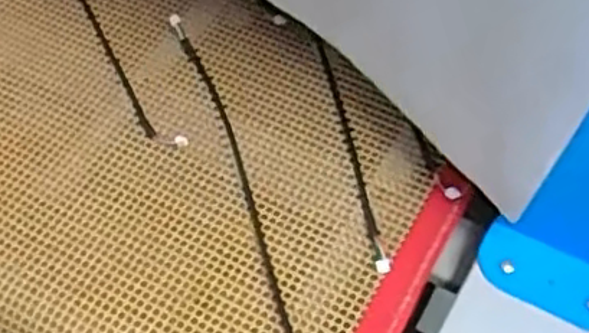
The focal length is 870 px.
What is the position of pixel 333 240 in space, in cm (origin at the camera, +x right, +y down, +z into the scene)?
(2.1, 4.0, 47.9)

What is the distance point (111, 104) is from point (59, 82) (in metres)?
0.040

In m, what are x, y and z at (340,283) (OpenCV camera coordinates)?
(0.024, 0.062, 0.463)

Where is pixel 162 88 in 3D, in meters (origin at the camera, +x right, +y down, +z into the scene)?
(-0.083, -0.049, 0.542)

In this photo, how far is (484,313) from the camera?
448mm

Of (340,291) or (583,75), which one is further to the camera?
(340,291)

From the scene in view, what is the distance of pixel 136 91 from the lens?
54.1 cm

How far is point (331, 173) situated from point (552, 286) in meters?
0.135

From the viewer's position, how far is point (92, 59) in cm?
55.1

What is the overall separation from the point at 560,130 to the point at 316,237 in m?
0.143

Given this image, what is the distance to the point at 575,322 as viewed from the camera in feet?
1.467

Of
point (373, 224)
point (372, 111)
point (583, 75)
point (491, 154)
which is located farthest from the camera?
point (372, 111)

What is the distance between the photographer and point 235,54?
561mm

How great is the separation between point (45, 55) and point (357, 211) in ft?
0.743

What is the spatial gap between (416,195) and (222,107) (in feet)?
0.429

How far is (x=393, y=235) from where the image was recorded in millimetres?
484

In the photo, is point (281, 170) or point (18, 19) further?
point (18, 19)

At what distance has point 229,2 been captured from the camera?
0.592 metres

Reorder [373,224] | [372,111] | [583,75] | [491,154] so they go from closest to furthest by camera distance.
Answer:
[583,75]
[491,154]
[373,224]
[372,111]

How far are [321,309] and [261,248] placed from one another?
0.050m

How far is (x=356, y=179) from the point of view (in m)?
0.509

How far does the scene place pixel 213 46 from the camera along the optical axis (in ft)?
1.855

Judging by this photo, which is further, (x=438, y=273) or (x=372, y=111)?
(x=372, y=111)
